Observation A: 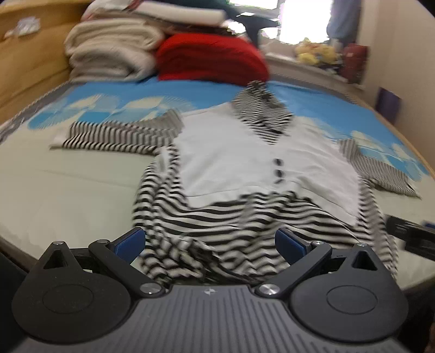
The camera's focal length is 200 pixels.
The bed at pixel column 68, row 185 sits 354 millimeters from the camera.
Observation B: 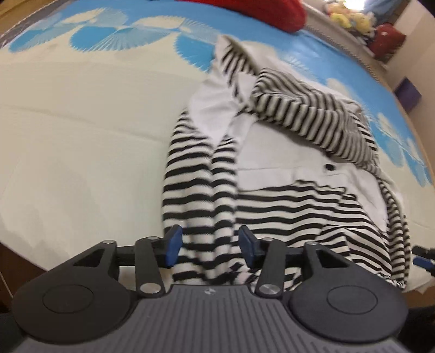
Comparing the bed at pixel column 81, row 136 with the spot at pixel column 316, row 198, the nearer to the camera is the bed at pixel column 81, row 136.
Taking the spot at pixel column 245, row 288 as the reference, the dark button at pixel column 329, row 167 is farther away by 247 millimeters.
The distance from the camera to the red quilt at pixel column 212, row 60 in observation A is 857 millimeters.
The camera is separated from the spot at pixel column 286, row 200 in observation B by 257 millimeters.
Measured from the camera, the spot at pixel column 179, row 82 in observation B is 317 millimeters away.
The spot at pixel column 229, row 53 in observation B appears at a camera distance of 368 millimeters.
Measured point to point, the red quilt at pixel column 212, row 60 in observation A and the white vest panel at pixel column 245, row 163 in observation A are 681 millimeters apart.
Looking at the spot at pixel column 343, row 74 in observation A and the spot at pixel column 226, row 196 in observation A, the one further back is the spot at pixel column 343, row 74 in observation A.
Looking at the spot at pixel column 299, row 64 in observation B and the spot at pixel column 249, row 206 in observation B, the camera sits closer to the spot at pixel column 249, row 206 in observation B.
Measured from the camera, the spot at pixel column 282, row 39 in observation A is 1792 millimeters away.
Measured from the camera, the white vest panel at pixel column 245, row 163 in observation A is 455 millimeters away.
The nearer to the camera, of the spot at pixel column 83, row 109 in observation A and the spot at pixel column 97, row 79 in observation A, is the spot at pixel column 83, row 109 in observation A.
